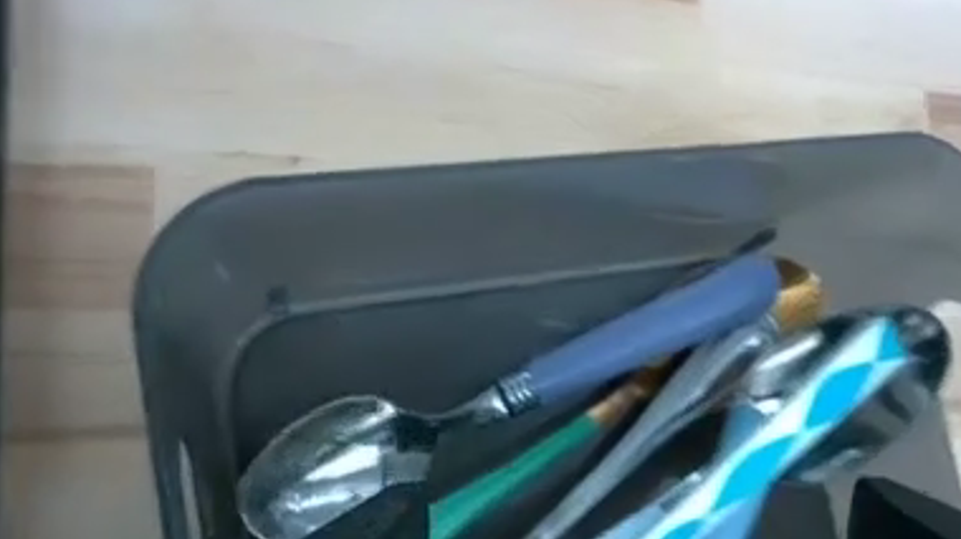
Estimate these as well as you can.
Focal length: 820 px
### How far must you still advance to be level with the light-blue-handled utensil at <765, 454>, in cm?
8.1 cm in the pointing direction.

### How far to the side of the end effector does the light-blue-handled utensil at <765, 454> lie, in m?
Roughly 0.037 m right for the light-blue-handled utensil at <765, 454>.

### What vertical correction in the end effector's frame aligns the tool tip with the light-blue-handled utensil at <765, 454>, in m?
In the gripper's frame, the vertical correction needed to align with the light-blue-handled utensil at <765, 454> is 0.030 m down.

